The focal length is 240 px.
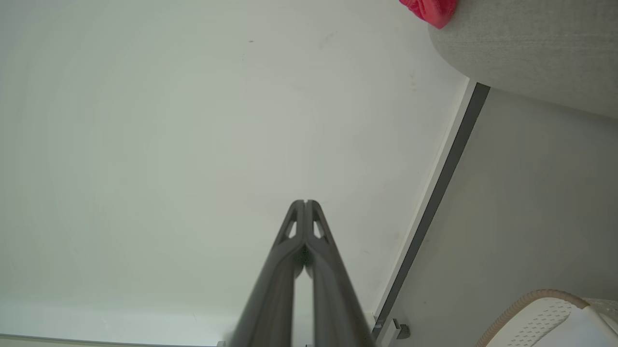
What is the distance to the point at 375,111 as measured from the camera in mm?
592

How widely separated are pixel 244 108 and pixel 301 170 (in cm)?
21.8

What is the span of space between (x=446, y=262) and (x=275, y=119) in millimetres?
649

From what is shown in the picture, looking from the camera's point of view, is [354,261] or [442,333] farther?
[354,261]

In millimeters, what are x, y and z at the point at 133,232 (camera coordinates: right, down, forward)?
(-560, 129, 741)

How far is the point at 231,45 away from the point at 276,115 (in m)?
0.175

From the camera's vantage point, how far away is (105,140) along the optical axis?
0.584 metres

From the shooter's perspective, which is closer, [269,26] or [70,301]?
[269,26]

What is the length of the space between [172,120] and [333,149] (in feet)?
1.350

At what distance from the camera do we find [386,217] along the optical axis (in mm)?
770

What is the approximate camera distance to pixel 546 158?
43.8 cm

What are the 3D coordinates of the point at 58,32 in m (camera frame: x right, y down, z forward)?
(-0.526, -0.336, 0.457)

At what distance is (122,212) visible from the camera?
2.296ft

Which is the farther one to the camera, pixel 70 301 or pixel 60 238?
pixel 70 301

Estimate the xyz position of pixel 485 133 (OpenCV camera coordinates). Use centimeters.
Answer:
(45.0, -15.0, 58.6)

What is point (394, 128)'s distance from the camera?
2.026ft

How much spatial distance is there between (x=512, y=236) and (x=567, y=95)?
42.3 centimetres

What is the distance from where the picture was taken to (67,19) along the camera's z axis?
0.447 meters

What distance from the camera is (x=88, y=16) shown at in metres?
0.450

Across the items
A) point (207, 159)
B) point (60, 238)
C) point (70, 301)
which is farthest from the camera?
point (70, 301)

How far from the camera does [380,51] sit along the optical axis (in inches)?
20.60

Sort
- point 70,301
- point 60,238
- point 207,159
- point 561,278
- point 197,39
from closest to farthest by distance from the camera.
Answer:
point 561,278
point 197,39
point 207,159
point 60,238
point 70,301

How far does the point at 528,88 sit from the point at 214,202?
708 mm
